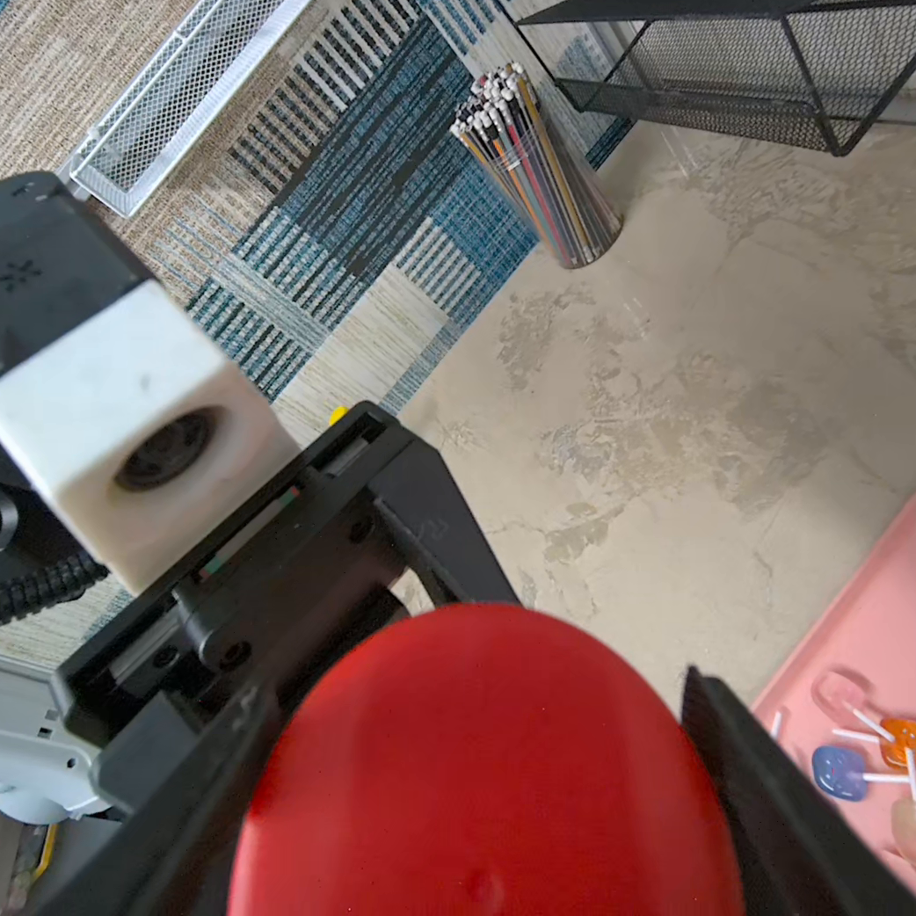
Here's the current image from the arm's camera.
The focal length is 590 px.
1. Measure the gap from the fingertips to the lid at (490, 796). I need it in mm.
Looks like 16 mm.
